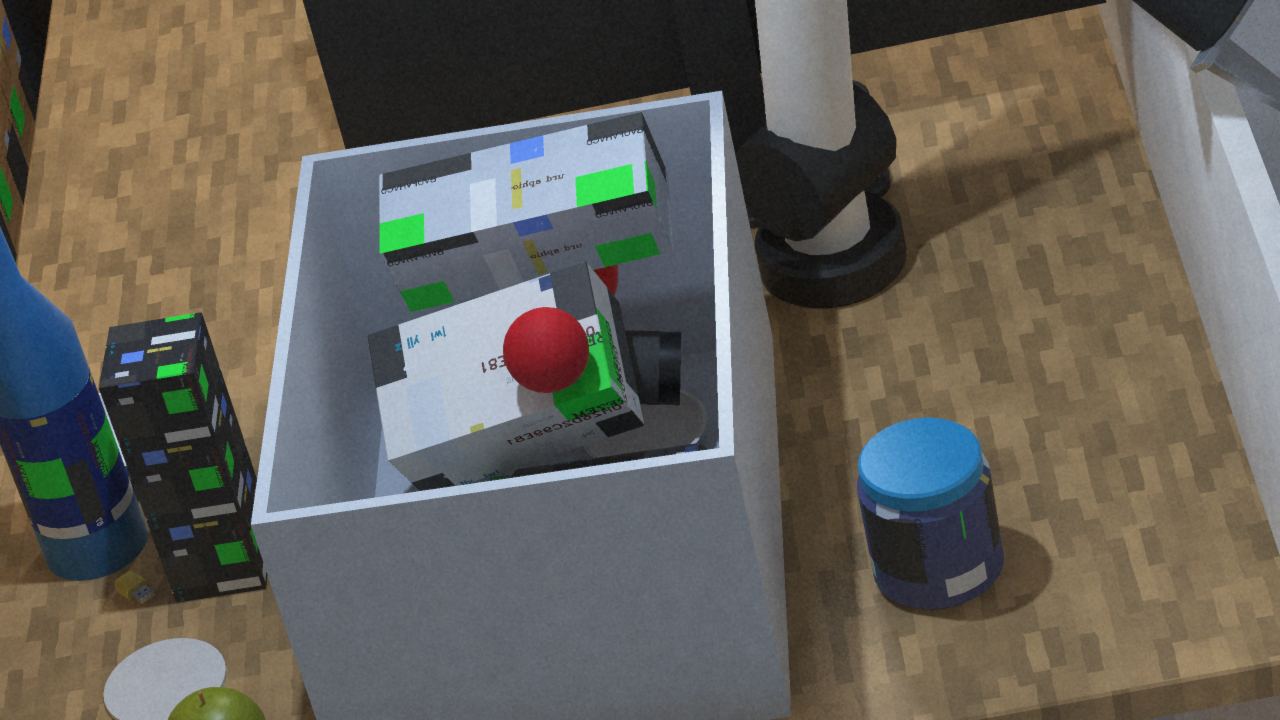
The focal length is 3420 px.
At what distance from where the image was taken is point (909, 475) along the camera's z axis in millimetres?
2200

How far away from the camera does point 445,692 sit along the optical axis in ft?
7.15

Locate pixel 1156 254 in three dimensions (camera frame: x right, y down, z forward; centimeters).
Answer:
(37.8, -7.7, 250.2)

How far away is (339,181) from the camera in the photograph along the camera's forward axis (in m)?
2.41

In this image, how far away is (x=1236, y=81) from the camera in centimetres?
209.2

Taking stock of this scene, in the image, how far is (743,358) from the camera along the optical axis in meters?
2.23

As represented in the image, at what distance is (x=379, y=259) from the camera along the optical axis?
2454 millimetres

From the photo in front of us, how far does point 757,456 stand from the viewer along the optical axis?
2224 millimetres

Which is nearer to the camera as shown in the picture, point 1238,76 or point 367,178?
point 1238,76

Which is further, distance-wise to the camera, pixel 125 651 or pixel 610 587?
pixel 125 651

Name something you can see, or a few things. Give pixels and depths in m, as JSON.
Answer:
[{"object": "ball", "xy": [546, 350], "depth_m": 2.223}]

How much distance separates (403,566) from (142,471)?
0.29m

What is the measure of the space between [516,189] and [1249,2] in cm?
52.1

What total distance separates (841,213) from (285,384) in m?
0.49

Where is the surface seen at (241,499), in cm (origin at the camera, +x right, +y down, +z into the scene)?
(-27.5, 9.6, 235.6)

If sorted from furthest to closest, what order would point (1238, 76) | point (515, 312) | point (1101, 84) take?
point (1101, 84) → point (515, 312) → point (1238, 76)

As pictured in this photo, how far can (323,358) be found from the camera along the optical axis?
7.666 feet

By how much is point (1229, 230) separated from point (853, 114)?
0.39m
